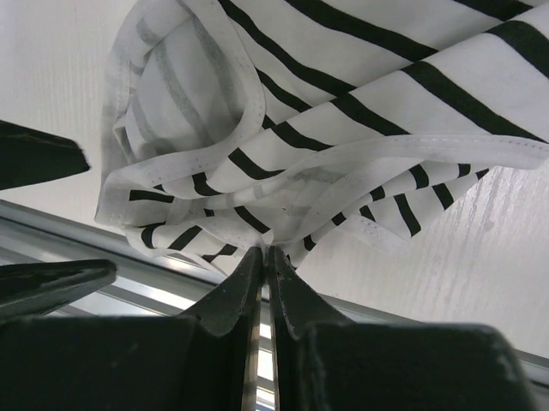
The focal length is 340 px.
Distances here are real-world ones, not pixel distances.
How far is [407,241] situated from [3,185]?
0.164m

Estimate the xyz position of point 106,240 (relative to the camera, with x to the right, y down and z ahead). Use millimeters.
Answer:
(-114, 22, 227)

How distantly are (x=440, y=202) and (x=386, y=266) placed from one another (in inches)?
1.69

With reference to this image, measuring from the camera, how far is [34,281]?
0.080m

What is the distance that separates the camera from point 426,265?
16.4 cm

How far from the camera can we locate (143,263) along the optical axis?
8.80 inches

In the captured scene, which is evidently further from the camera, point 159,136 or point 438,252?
point 438,252

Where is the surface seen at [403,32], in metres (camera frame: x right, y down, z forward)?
(0.036, -0.049, 0.093)

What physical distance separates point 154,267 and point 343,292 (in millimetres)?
124

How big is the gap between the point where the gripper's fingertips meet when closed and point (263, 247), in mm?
4

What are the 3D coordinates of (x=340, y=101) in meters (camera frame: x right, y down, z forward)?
(0.020, -0.032, 0.101)

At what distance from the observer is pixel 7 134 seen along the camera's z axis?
0.291 feet

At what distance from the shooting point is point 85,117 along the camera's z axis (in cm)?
20.4

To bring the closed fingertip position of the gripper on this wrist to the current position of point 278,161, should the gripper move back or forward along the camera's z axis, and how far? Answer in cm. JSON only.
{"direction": "back", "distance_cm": 3.2}

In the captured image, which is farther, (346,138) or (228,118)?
(228,118)

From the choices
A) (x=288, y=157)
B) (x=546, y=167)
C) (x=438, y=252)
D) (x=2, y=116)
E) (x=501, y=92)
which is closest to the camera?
(x=501, y=92)

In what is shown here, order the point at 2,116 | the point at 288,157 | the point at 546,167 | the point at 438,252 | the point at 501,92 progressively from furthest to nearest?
the point at 2,116 > the point at 438,252 > the point at 546,167 > the point at 288,157 > the point at 501,92

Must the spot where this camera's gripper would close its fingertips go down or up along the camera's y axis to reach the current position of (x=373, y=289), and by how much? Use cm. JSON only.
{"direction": "down", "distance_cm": 2.3}

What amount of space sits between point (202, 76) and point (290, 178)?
0.050 meters

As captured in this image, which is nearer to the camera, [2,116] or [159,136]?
[159,136]

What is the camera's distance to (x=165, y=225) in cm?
16.3

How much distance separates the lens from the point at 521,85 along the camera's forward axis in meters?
0.089

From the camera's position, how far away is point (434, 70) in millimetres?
90

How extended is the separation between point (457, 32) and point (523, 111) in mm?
29

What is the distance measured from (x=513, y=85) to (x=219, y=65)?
0.091 meters

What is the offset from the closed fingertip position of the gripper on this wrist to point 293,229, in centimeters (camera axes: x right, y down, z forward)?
(1.3, -1.1, 0.8)

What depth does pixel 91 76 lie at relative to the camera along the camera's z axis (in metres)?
0.195
